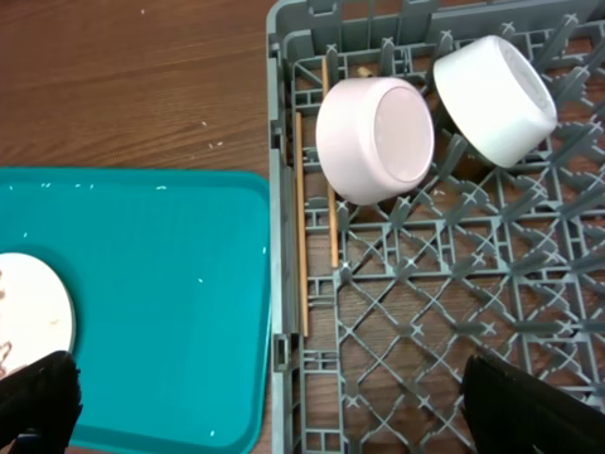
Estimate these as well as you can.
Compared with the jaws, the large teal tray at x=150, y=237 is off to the left.
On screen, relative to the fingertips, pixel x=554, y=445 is lower.
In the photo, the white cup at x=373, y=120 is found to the right of the gripper.
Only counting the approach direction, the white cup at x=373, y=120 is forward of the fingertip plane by 26 centimeters.
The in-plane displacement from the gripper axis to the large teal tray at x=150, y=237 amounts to 14 centimeters to the left and 14 centimeters down.
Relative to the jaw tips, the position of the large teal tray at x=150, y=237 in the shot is higher.
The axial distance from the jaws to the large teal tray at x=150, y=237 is 35 centimeters.
